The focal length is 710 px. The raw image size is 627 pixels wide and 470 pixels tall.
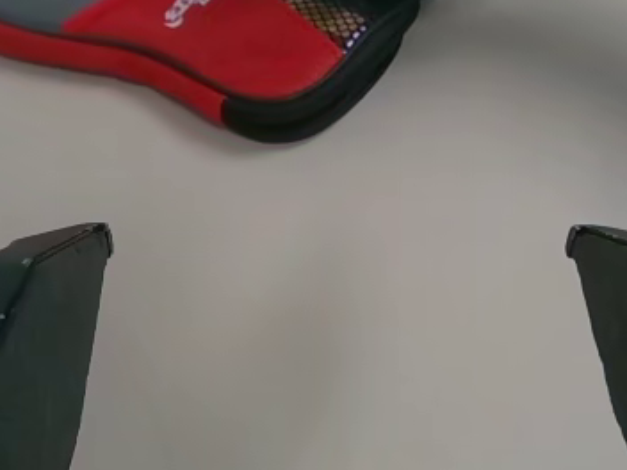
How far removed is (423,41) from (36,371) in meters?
0.288

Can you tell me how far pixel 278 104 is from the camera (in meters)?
0.278

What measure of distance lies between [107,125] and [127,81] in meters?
0.024

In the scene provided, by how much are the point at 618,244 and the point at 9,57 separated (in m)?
0.291

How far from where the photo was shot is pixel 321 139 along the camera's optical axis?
0.291 meters

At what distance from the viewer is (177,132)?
0.290 meters

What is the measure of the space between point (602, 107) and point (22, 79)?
25.7cm

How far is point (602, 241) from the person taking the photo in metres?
0.099

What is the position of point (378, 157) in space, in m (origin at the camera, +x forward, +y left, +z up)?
(0.286, -0.026, 0.032)

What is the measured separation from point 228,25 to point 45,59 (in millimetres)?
84

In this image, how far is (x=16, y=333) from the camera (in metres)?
0.069

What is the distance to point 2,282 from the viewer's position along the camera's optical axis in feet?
0.242

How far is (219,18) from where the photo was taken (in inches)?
11.99

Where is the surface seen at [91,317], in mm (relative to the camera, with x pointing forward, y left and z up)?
(98, 31, -11)

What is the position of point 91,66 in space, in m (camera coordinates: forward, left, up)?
(0.300, 0.097, 0.074)

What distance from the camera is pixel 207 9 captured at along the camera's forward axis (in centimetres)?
30.7

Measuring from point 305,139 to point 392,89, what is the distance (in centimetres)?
4.9

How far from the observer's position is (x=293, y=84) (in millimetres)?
283
